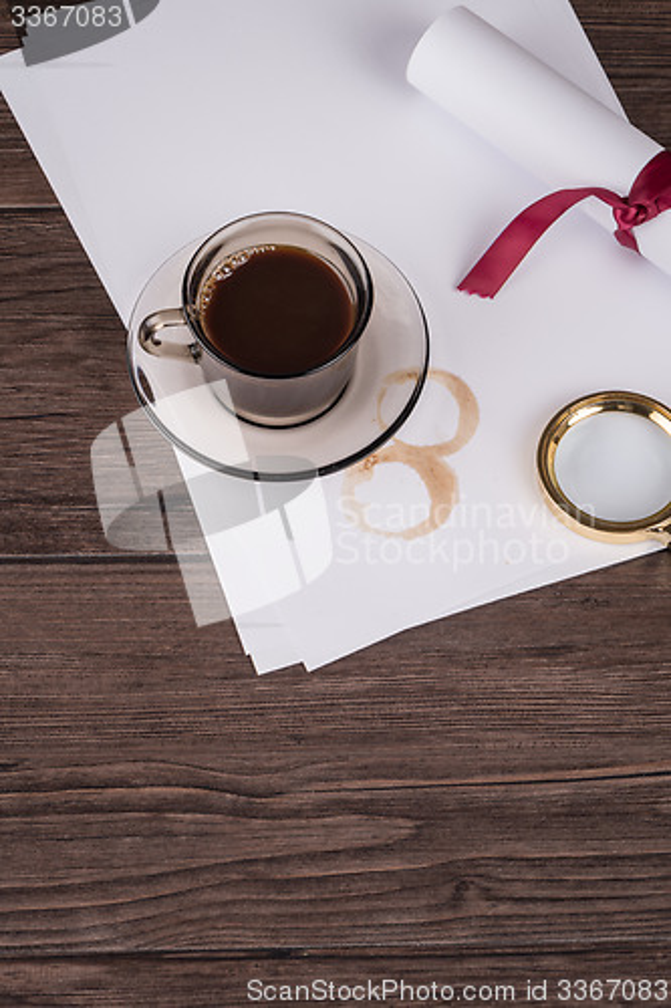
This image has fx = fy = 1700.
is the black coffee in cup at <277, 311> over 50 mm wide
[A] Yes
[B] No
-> A
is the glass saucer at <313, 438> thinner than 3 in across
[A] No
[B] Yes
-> A
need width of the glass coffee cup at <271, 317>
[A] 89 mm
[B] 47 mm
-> A
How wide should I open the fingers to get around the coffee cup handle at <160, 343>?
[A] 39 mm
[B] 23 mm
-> B
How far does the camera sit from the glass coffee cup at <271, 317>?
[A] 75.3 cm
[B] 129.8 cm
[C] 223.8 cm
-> A
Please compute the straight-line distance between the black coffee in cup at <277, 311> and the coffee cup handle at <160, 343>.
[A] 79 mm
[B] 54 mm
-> B
